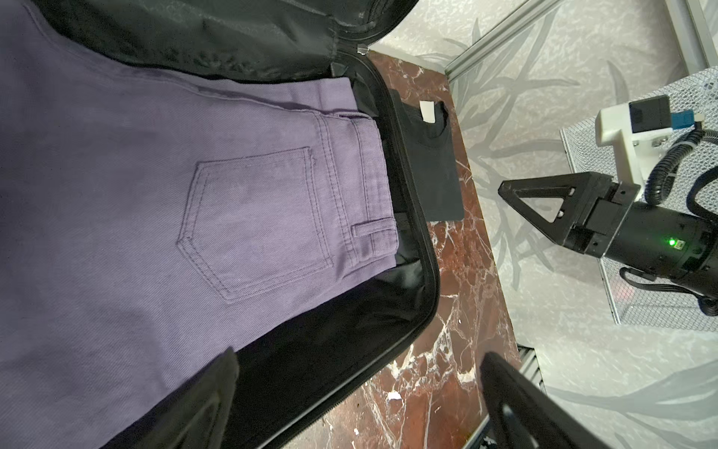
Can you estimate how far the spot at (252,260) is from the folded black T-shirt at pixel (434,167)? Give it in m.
0.388 m
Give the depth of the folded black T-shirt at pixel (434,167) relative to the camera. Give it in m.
0.500 m
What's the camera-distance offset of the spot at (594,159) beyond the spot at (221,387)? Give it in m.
0.379 m
